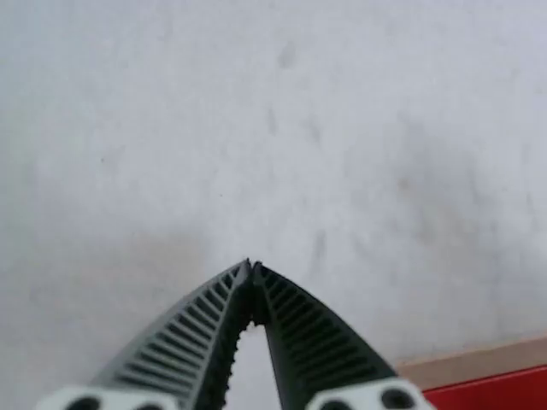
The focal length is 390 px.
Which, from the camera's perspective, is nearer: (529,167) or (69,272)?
(69,272)

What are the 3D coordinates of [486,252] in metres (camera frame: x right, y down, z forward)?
(0.090, 0.020, 0.163)

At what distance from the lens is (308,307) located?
0.104 m

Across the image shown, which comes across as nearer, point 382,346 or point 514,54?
point 382,346

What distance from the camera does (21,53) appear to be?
0.155 m

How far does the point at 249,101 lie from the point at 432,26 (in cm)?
9.3

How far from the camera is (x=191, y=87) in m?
0.161

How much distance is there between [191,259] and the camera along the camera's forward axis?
5.85 inches

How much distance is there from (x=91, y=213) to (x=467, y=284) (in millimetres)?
152

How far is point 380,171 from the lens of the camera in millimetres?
164

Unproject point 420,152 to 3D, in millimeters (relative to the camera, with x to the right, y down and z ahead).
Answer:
(63, -23, 167)

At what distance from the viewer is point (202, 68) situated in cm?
16.3

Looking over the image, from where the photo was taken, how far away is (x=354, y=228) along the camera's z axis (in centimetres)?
15.8

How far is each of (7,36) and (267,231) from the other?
132 millimetres

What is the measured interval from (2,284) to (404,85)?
0.588 feet

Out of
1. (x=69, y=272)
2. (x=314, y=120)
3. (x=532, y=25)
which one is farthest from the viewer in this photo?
(x=532, y=25)

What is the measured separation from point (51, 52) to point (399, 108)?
147mm

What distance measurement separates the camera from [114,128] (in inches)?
6.06

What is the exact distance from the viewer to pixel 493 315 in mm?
158

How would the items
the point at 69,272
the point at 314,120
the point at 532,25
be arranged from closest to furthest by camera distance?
the point at 69,272 < the point at 314,120 < the point at 532,25

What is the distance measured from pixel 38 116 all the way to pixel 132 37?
0.162 feet

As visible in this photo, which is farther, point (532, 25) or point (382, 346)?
point (532, 25)

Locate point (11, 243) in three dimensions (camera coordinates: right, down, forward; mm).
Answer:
(-96, 14, 142)
